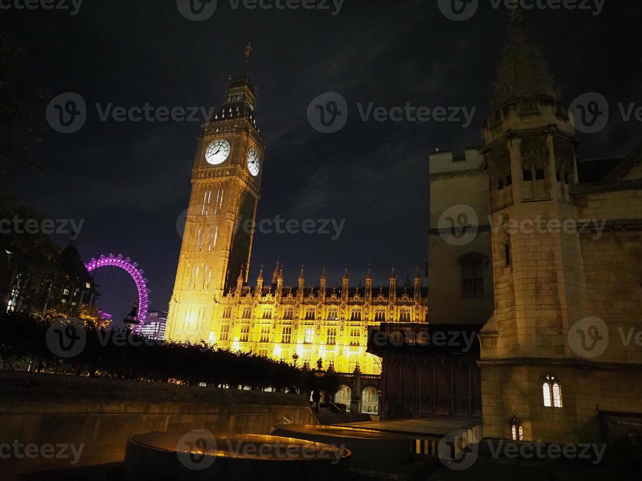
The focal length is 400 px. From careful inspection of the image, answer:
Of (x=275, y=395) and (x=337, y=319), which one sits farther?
(x=337, y=319)

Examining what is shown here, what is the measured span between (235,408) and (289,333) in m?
58.4

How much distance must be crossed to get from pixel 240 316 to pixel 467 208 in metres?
57.8

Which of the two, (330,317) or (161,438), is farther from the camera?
(330,317)

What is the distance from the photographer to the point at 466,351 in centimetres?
2195

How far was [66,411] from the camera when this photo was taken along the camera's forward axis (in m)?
9.79

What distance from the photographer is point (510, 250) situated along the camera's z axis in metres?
15.3

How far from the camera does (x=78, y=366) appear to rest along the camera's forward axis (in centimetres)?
1661

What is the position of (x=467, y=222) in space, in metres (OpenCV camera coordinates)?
(9.72, -1.22, 26.77)

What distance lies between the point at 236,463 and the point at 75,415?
21.0ft

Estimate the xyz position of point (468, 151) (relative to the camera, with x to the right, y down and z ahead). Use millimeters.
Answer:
(10382, -6260, 28406)

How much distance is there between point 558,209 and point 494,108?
594cm

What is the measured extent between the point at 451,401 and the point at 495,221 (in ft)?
37.7

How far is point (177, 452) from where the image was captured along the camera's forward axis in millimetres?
6000

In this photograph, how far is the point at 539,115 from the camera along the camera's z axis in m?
16.3

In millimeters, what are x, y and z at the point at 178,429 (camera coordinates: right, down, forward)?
(-4571, 6040, 12938)

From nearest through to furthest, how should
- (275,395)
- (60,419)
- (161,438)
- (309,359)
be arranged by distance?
(161,438)
(60,419)
(275,395)
(309,359)

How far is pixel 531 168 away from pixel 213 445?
14.7 meters

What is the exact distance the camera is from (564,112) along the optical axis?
1639cm

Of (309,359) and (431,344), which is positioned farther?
(309,359)

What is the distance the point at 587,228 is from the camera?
48.5ft

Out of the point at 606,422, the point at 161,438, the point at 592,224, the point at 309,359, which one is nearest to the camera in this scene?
the point at 161,438

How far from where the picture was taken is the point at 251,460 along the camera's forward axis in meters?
5.84
